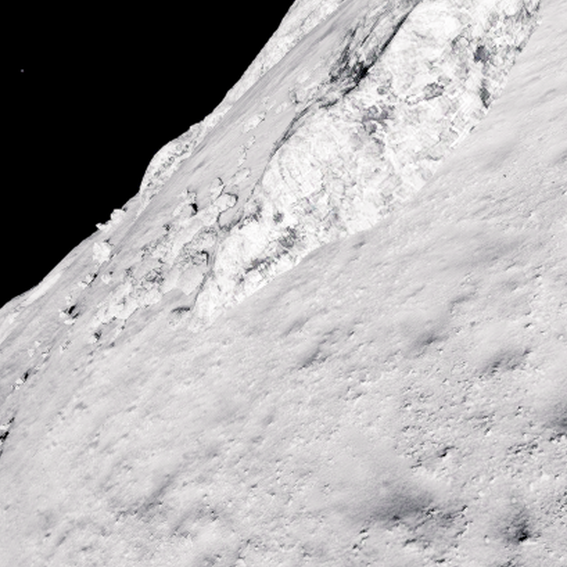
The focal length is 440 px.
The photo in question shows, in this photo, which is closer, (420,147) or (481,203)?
(481,203)

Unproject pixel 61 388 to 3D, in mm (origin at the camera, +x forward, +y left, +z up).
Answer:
(15435, 7959, -3709)

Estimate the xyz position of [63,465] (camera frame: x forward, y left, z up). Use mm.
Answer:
(11931, 6035, -4892)

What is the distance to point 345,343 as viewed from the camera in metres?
8.25

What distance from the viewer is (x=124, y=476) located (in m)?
9.84

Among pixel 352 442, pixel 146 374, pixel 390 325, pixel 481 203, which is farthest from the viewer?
pixel 146 374

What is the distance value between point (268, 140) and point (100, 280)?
425 inches

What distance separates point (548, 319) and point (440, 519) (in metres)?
2.90

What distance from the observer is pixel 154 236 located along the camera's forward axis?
57.4 feet

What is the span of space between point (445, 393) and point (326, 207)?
17.1 ft

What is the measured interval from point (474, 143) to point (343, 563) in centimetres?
809

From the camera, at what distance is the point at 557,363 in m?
5.84

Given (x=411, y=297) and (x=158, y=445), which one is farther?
(x=158, y=445)

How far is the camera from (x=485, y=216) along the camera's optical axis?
815 centimetres

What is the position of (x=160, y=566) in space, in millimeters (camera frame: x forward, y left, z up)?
(7583, 2090, -4653)

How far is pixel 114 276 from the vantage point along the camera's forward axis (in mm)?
19364

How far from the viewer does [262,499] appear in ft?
23.5

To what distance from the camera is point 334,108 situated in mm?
10335

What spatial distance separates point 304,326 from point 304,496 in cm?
338

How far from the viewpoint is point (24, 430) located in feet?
51.0

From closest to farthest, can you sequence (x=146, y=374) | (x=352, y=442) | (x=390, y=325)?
(x=352, y=442) → (x=390, y=325) → (x=146, y=374)

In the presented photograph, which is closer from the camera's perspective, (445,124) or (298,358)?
(298,358)

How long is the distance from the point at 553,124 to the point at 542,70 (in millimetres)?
1987
